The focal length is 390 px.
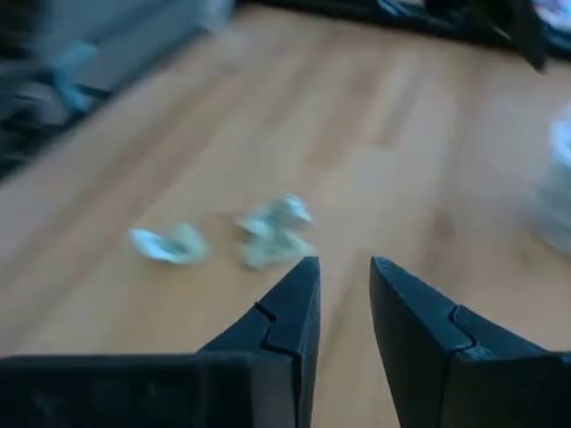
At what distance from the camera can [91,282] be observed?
290 millimetres

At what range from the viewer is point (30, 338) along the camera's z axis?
0.866 feet

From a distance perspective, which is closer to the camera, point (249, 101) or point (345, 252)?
point (345, 252)

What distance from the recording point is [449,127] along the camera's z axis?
40.2cm

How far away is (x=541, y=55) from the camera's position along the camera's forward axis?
23.8 centimetres

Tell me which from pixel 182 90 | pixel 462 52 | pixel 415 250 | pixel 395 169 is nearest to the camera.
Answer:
pixel 415 250

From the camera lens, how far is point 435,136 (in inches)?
15.49

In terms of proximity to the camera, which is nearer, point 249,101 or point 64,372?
point 64,372

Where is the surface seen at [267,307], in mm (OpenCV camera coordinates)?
(-3, 18, 75)

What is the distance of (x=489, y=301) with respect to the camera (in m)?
0.265

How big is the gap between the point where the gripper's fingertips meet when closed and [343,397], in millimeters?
152

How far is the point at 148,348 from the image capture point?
0.838ft

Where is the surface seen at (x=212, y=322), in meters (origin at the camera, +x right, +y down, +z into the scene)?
(-0.048, 0.073, 0.265)

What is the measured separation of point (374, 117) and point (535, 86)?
0.225 metres

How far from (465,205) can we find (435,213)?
0.100 feet

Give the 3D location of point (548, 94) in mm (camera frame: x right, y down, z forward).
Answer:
(321, -146, 443)

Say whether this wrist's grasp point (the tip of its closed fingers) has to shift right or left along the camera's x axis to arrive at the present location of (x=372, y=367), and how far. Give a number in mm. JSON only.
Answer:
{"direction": "right", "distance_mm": 36}

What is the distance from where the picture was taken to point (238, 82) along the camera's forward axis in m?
0.475

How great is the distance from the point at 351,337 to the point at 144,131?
297 millimetres

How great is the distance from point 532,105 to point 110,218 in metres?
0.463

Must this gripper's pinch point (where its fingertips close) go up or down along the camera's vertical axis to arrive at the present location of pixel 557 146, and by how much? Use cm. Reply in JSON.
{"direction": "up", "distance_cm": 6.5}

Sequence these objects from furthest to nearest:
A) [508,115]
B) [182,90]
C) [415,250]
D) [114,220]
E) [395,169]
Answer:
[182,90] > [508,115] > [395,169] > [114,220] > [415,250]

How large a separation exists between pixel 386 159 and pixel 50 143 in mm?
330

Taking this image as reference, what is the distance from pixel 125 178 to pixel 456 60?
437 mm

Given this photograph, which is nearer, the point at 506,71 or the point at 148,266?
the point at 148,266

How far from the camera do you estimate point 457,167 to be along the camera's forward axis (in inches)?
14.17

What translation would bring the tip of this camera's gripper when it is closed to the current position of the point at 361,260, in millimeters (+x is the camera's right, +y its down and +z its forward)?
(39, 18, 185)
